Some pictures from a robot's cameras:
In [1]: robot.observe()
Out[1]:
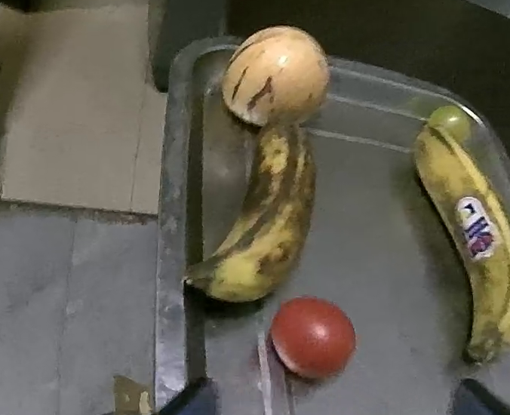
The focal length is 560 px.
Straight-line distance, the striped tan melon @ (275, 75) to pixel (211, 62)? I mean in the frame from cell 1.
Around 55 millimetres.
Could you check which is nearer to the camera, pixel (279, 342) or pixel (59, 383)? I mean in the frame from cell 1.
Pixel (279, 342).
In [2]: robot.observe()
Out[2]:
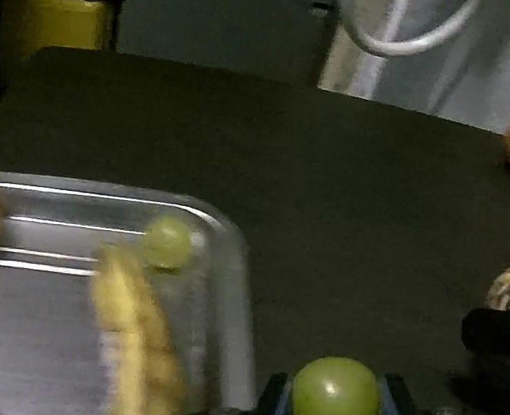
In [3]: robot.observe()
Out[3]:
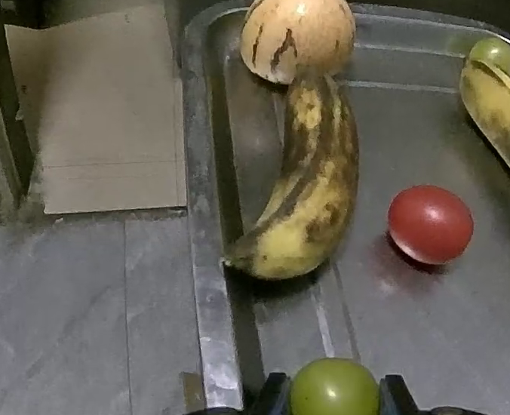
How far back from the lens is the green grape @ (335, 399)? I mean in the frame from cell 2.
Around 140 millimetres.
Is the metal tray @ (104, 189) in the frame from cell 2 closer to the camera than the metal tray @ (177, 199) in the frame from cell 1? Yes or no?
No.
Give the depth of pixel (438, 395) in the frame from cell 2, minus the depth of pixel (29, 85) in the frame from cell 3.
-1071 millimetres.
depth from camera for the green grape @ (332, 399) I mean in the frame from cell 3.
Around 145 millimetres.
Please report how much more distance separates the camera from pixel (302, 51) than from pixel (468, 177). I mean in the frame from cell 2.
Around 728 millimetres.
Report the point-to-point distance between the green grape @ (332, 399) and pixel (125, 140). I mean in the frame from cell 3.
Around 1161 millimetres.
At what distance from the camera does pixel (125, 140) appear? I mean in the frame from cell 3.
Around 1244 millimetres.
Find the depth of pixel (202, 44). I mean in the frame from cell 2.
Around 1132 millimetres.
